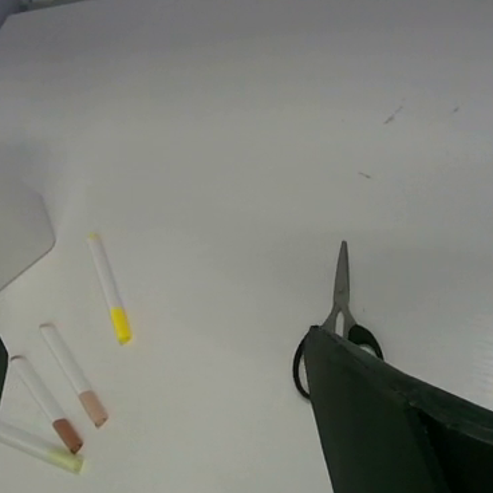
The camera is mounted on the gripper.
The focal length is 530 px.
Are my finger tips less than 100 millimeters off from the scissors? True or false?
false
